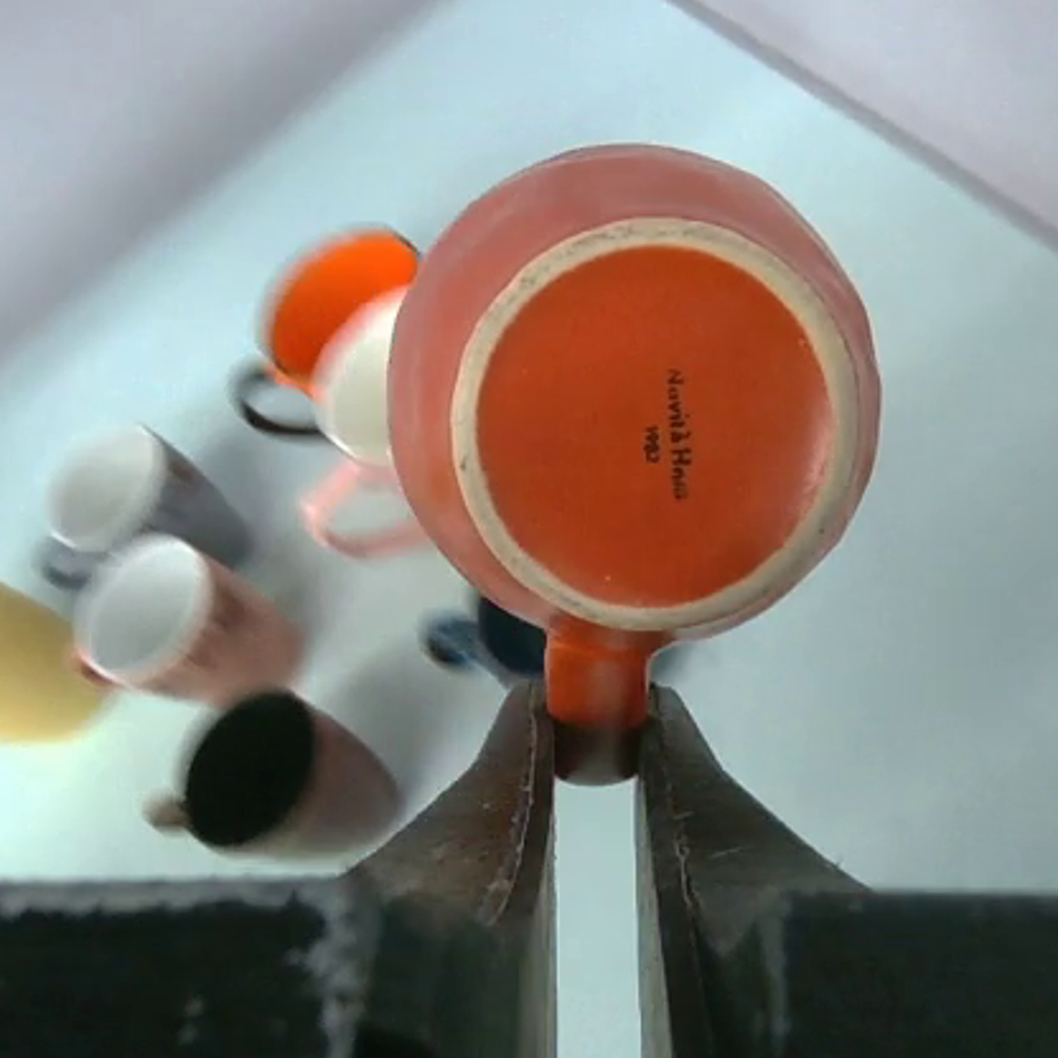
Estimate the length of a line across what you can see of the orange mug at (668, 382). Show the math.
Physical size ~ 4.7 cm
Opposite edges: (439, 547), (834, 265)
Apparent size = sqrt((834 - 439)**2 + (547 - 265)**2) = 485 px
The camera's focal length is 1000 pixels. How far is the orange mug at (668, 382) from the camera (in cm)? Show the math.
Distance from the camera = focal length * physical size / apparent size = 1000 * 4.7 / 485 = 9.7 cm
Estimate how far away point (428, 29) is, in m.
0.698
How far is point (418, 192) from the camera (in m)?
0.630
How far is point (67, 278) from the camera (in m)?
0.749
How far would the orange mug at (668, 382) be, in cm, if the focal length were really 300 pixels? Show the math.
Distance from the camera = focal length * physical size / apparent size = 300 * 4.7 / 485 = 2.9 cm
